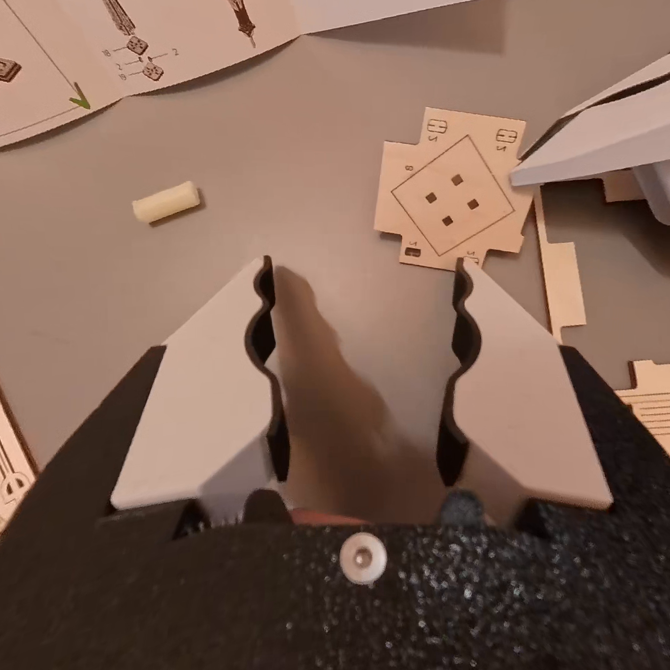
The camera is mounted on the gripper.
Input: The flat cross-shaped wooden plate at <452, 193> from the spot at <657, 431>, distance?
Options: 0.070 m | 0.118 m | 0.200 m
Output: 0.118 m
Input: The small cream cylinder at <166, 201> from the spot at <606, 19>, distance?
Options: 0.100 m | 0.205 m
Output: 0.205 m
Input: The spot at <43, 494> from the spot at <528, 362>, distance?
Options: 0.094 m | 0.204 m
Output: 0.094 m
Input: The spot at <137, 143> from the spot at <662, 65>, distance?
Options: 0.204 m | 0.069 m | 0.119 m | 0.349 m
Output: 0.204 m
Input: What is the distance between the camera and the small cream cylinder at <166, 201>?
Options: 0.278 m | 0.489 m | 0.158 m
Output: 0.158 m
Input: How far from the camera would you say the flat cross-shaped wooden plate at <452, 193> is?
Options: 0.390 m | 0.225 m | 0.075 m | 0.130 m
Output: 0.130 m
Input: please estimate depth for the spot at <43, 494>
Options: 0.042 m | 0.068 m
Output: 0.068 m
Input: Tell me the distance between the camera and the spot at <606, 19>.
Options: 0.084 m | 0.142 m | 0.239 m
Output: 0.142 m
